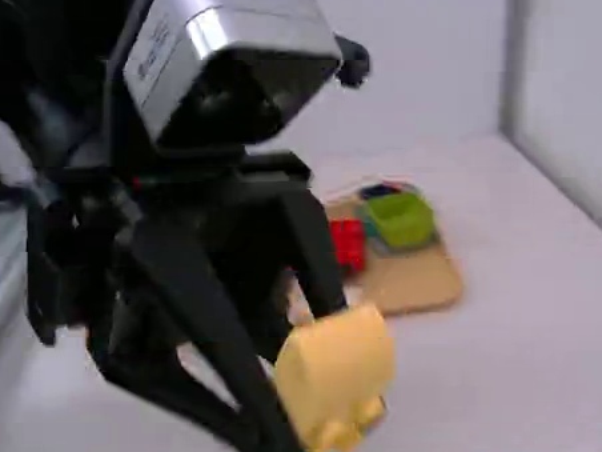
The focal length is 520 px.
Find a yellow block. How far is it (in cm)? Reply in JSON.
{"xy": [333, 375], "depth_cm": 13.9}
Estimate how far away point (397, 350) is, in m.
0.48
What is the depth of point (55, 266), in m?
0.16
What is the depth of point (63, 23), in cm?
17.2
